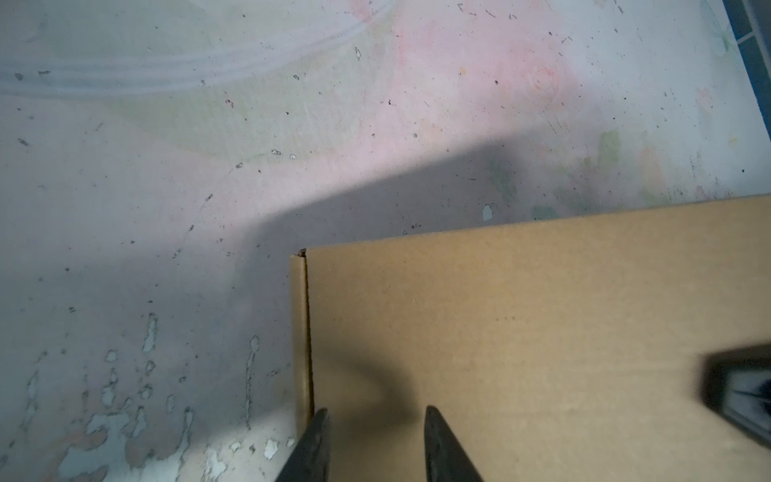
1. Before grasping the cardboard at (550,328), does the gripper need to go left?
no
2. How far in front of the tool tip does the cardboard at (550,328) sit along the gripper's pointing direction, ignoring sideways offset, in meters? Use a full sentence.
Along where the gripper points, the separation between its tips and the cardboard at (550,328) is 0.023 m.
